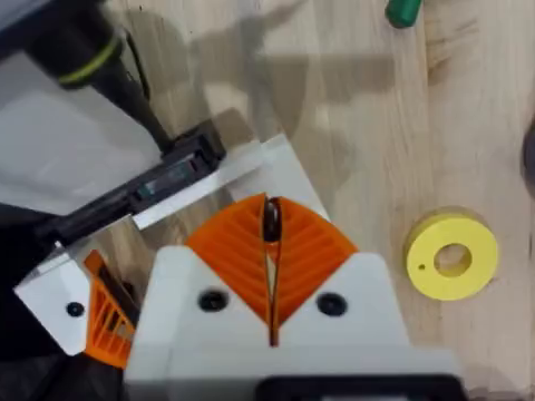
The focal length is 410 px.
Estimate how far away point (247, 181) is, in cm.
20.5
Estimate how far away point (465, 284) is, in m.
0.40
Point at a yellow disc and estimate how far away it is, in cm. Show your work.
Location: (447, 228)
Edge pixels: (405, 262), (496, 249)
Size in pixels = √((496 − 405)² + (262 − 249)²) = 92 px
Real size ≈ 8.7 cm
Depth = focal length × real size ÷ size in pixels = 410 × 8.7 ÷ 92 = 38.8 cm
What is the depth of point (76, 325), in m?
0.23
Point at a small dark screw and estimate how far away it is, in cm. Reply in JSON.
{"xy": [330, 301], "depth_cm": 11.7}
